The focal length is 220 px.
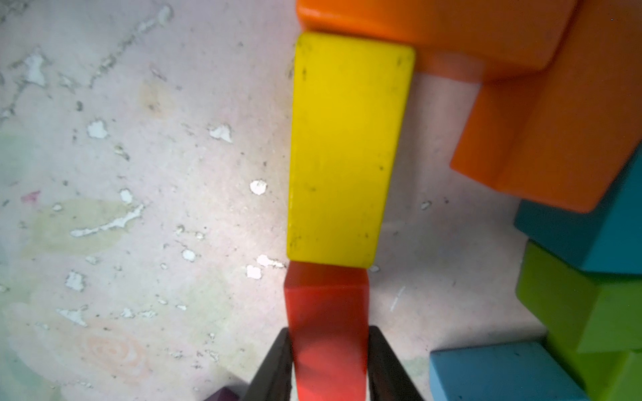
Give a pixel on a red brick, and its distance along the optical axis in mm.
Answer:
[326, 311], 78 mm

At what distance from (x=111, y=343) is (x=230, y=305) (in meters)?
0.078

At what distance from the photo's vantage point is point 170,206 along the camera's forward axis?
0.097m

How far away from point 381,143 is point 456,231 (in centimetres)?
6.3

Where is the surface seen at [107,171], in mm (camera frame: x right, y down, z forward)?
(-88, -13, 93)

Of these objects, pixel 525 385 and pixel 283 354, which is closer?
pixel 283 354

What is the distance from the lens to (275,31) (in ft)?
0.246

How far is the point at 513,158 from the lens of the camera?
6.0cm

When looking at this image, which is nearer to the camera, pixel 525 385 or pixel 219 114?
pixel 219 114

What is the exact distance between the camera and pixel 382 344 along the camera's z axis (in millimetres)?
81

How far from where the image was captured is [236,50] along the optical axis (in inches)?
3.03

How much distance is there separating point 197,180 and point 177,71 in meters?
0.037

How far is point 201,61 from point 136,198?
0.198ft

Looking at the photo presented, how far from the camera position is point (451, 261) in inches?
4.12

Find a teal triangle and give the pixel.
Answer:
(597, 235)

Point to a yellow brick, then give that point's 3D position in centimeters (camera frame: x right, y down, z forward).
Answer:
(347,148), at (0.7, -1.4, 6.2)

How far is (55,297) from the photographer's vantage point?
11.6cm

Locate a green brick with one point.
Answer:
(590, 311)

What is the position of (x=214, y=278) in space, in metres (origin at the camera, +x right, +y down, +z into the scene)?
(-0.052, 0.033, 0.110)

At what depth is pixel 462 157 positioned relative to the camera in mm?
81
